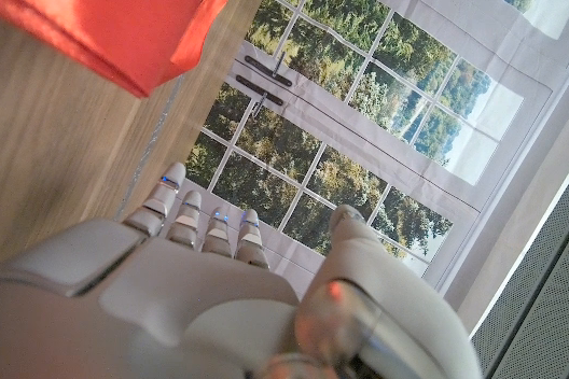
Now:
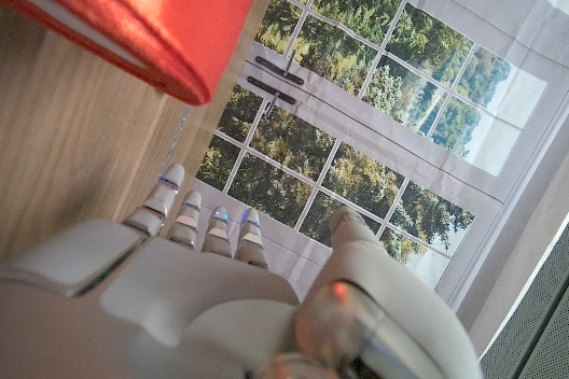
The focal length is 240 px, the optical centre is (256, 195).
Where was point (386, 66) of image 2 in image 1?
[373, 73]
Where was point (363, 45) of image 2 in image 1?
[351, 51]
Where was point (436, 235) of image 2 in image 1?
[416, 240]
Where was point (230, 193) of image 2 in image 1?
[214, 191]
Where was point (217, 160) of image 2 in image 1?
[203, 158]
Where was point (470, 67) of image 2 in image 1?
[452, 78]
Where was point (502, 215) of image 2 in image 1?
[478, 224]
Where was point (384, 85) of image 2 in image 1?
[370, 91]
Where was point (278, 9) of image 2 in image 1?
[269, 9]
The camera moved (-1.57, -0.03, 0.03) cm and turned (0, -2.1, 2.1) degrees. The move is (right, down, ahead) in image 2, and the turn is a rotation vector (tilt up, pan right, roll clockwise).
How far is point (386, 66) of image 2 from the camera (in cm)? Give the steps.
In image 1: (373, 73)
Lens distortion: small, but non-square pixels can throw off triangulation
Depth ≈ 57.5 cm
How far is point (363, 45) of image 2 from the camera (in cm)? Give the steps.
In image 1: (351, 51)
Lens distortion: small, but non-square pixels can throw off triangulation
Depth ≈ 57.0 cm
